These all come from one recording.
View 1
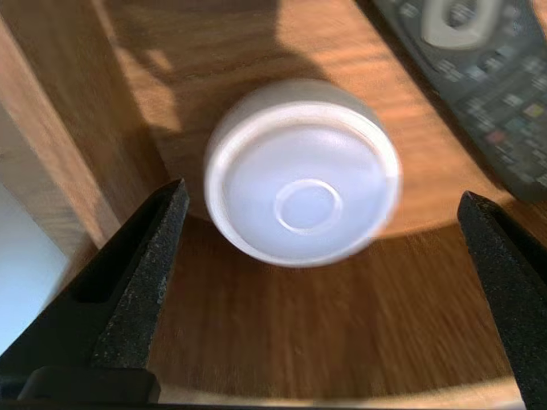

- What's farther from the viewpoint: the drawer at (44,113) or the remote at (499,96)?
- The remote.
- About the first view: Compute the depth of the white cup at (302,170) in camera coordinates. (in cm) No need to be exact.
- 14 cm.
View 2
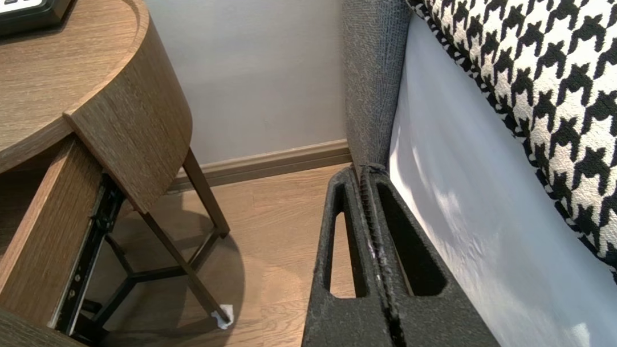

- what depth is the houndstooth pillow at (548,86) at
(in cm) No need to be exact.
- 16 cm.
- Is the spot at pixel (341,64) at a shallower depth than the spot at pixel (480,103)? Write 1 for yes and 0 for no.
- 0
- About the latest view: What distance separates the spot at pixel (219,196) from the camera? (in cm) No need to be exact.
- 109 cm.
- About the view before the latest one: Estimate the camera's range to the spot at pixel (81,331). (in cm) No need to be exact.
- 7 cm.
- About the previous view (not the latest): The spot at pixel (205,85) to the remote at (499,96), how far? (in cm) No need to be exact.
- 14 cm.
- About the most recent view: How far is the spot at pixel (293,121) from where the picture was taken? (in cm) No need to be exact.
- 94 cm.
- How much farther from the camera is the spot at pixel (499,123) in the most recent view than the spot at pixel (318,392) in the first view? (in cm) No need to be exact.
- 9 cm.
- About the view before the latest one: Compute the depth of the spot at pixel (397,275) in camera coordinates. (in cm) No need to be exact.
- 21 cm.
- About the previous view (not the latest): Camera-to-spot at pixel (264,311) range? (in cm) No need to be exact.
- 18 cm.
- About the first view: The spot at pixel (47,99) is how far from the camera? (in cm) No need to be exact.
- 11 cm.
